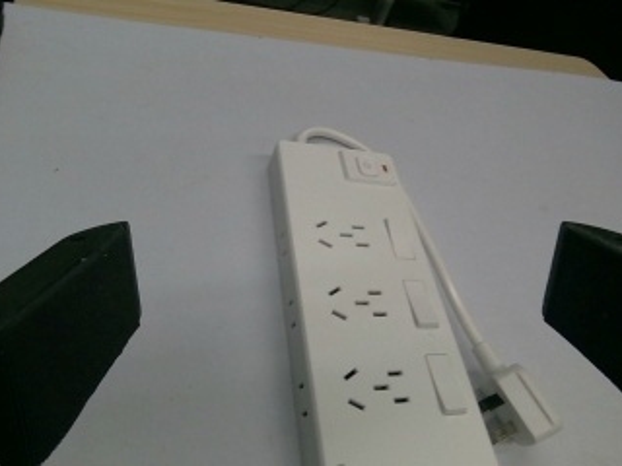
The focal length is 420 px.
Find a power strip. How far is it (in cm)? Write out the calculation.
Position in the image: (368, 311)
Edges: (286, 315), (440, 294)
Apparent size = sqrt((440 - 286)^2 + (315 - 294)^2) = 155 px
Physical size ≈ 8.9 cm
Depth = focal length * physical size / apparent size = 420 * 8.9 / 155 = 24.1 cm
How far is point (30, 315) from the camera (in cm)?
6.1
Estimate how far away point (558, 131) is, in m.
0.465
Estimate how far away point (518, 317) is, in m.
0.283
